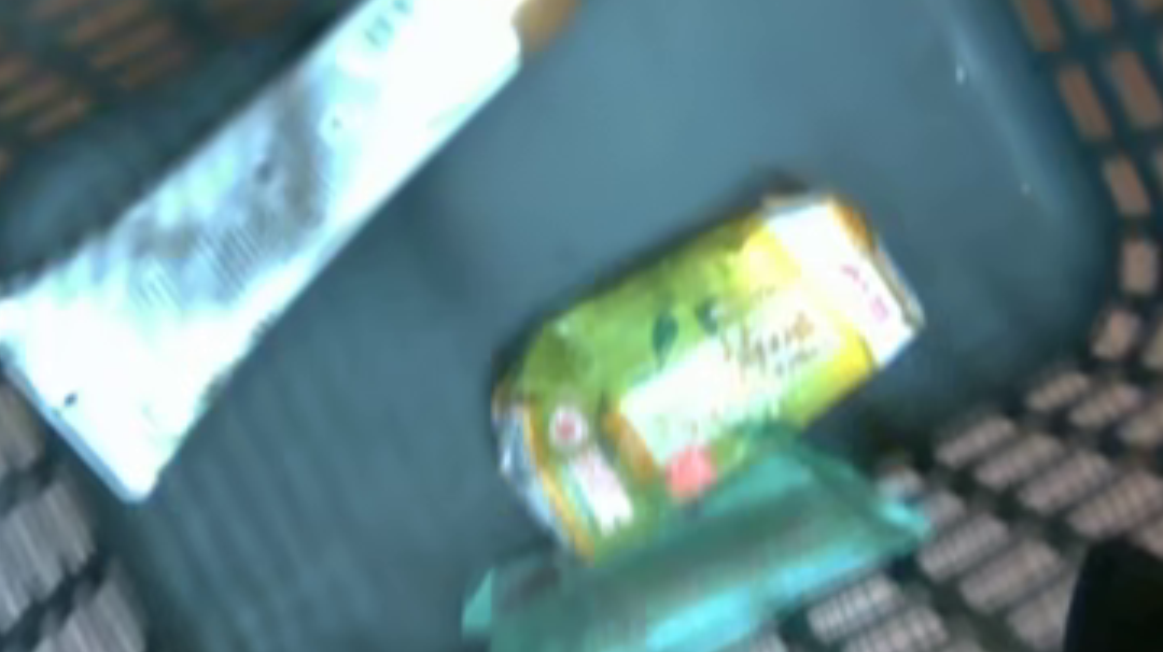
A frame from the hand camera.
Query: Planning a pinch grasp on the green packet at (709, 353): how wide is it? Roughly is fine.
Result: 7 cm
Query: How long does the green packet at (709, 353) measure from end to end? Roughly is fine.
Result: 14 cm
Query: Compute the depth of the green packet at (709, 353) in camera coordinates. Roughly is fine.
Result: 33 cm
